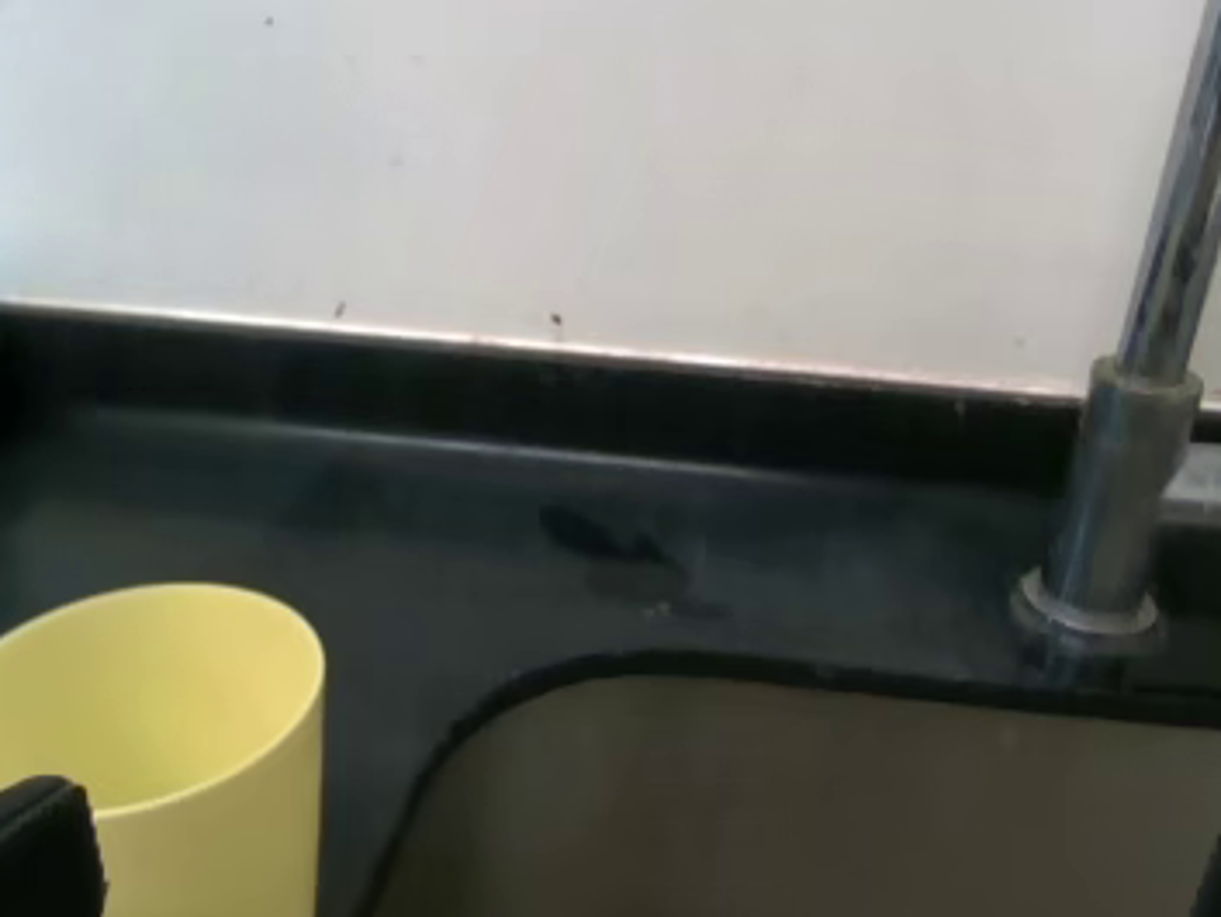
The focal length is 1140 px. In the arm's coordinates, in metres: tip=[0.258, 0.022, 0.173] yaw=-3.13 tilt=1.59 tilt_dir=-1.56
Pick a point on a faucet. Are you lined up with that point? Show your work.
Faucet: pixel (1170, 285)
Going straight down, the gripper lands: below the image
Offset right in the image ≈ 0.165 m
Offset up in the image ≈ 0.284 m
Image right, in the arm's axes = (cos(yaw), sin(yaw)) = (cos(-3.13), sin(-3.13)) = (-1.000, -0.012)
Image up, in the arm's axes = (-sin(yaw), cos(yaw)) = (0.012, -1.000)
Move = offset right × image right + offset up × image up = 0.165 × (-1.000, -0.012) + 0.284 × (0.012, -1.000) = (-0.162, -0.286) m
Target = tip + move = (0.258, 0.022) + (-0.162, -0.286) = (0.096, -0.264) m
Length of the move = √((-0.162)² + (-0.286)²) = 0.329 m
Lined up (within 0.02 m)? 0.329 ≥ 0.02, so no
